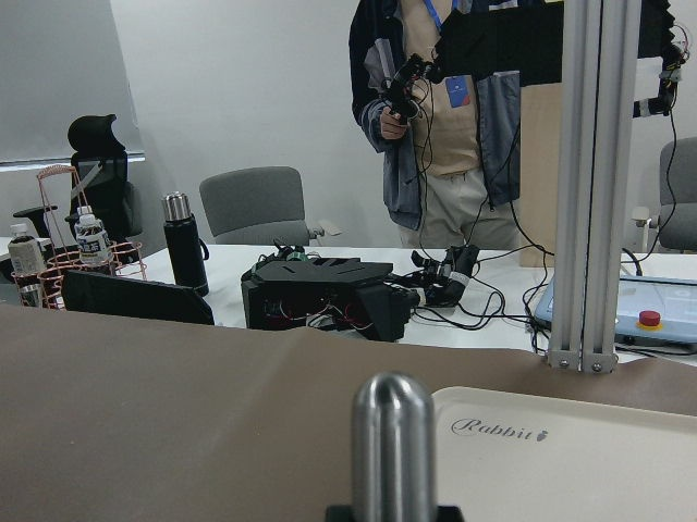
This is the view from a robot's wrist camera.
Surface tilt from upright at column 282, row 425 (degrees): 90
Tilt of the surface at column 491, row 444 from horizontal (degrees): 1
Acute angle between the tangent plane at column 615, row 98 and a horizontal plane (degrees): 89
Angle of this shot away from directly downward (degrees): 71
